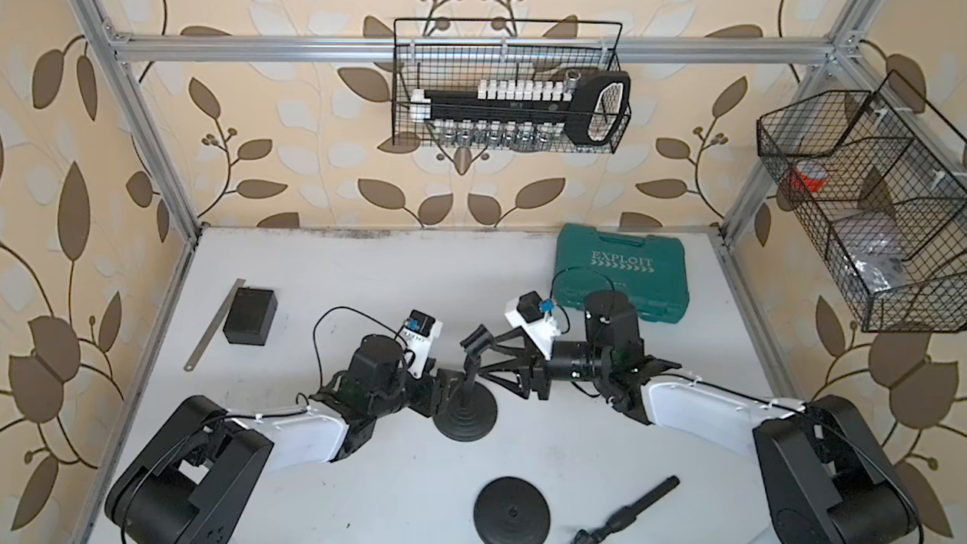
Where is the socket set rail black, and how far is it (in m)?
(496, 113), 0.856 m
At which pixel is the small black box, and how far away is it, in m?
(250, 321), 1.028 m
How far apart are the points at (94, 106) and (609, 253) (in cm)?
96.0
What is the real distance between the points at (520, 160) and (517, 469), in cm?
59.2
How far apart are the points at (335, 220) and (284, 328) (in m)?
0.30
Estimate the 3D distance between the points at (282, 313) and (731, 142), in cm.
93.2
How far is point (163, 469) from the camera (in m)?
0.48
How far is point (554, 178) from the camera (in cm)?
116.0
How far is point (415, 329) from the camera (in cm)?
80.8
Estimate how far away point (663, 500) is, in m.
0.86
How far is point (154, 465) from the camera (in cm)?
48.3
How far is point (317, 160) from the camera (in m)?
1.12
